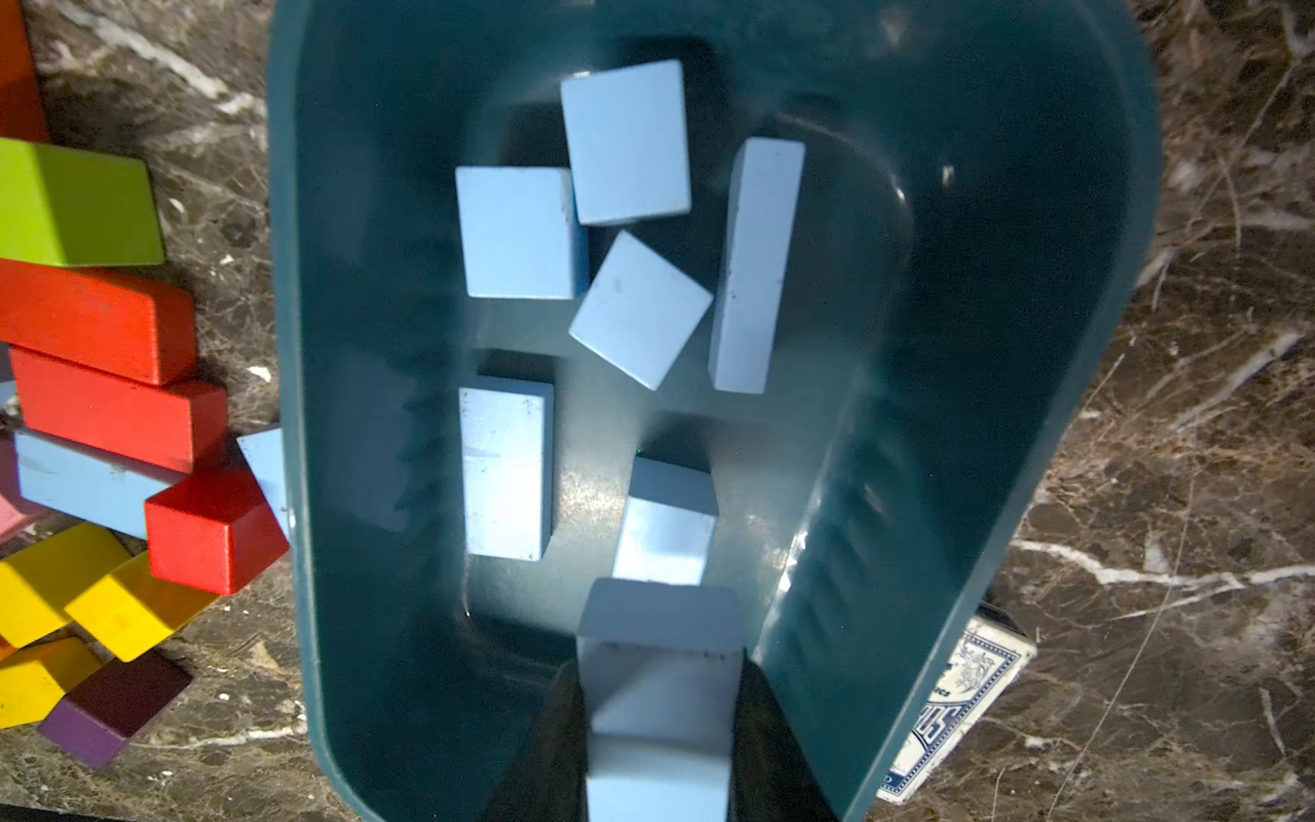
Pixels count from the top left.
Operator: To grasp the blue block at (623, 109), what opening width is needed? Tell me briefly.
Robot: Close to 2.9 cm.
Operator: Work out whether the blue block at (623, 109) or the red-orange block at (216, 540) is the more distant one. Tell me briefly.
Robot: The red-orange block, by depth.
